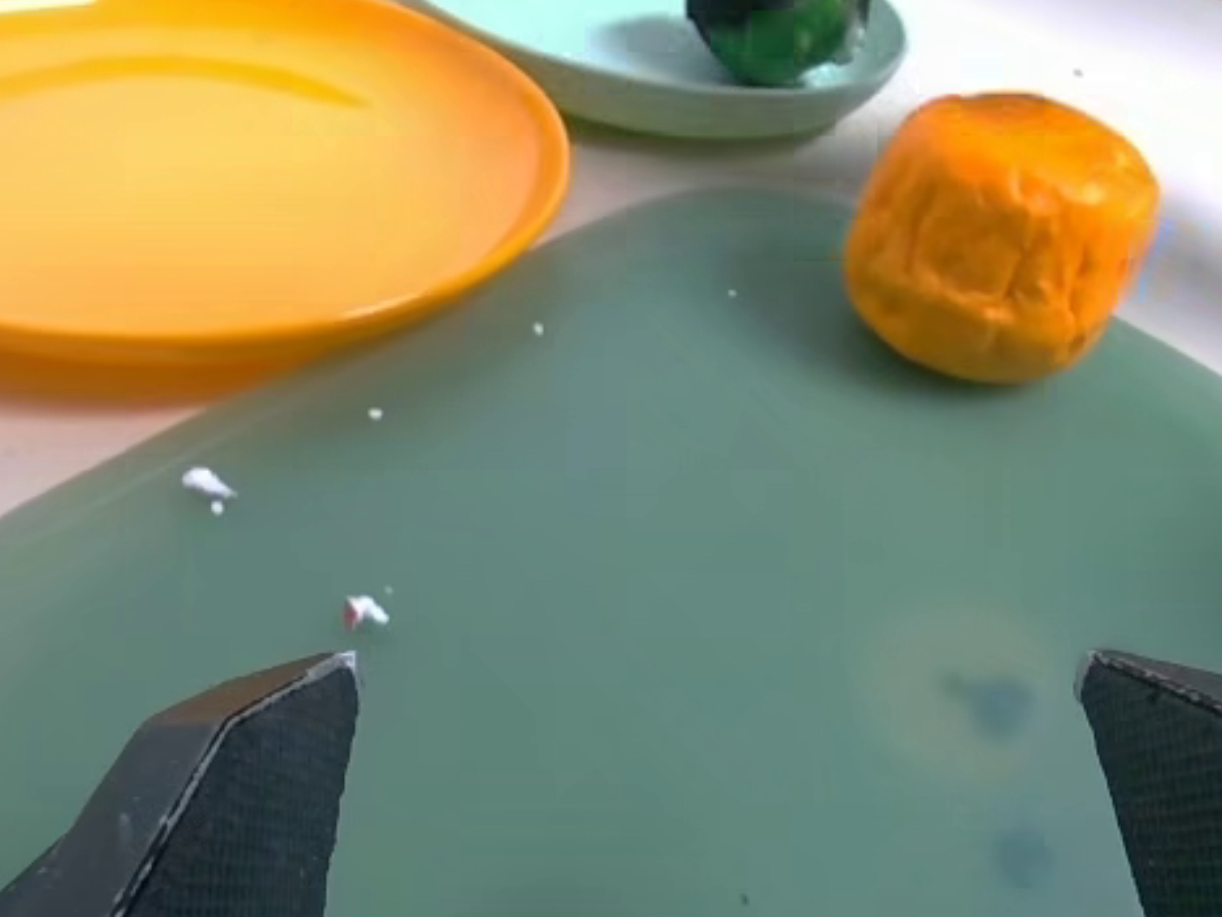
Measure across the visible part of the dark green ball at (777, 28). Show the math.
Physical span ≈ 5.2 cm
Endpoints: (695, 28), (852, 28)
Span in the image = 852 - 695 = 157 px
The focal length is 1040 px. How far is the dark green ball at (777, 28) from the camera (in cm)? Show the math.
Depth = focal length * physical span / span in the image = 1040 * 5.2 / 157 = 34.4 cm
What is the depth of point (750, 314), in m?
0.273
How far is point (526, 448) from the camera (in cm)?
22.4
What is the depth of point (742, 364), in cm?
25.7
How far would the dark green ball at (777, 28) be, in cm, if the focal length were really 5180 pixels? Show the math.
Depth = focal length * physical span / span in the image = 5180 * 5.2 / 157 = 171.6 cm
